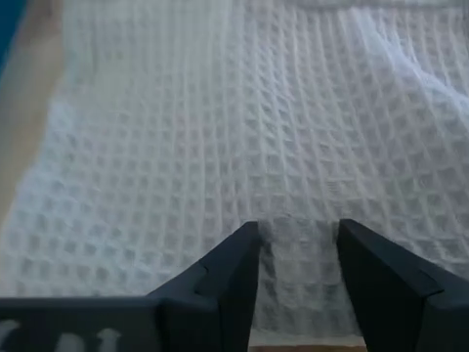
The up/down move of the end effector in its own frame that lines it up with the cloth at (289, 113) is 4 cm up.
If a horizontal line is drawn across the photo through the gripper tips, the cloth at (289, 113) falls above it.
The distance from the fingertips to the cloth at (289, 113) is 5 cm.
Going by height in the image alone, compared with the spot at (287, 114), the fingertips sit lower.
